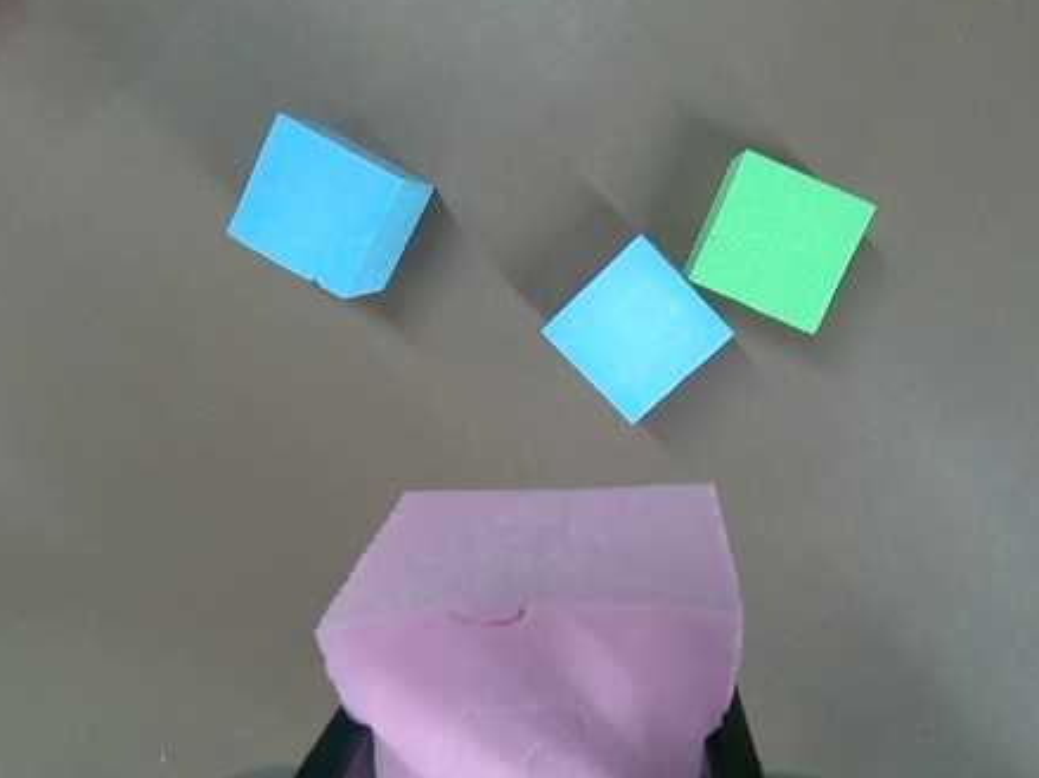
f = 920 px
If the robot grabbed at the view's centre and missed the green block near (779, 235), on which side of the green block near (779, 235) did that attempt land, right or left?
Left.
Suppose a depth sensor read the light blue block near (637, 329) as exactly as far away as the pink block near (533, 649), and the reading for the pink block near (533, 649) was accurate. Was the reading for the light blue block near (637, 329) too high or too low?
Too low.
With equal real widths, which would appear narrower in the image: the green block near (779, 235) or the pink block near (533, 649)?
The green block.
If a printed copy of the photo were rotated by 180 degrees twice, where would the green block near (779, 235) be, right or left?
Right.
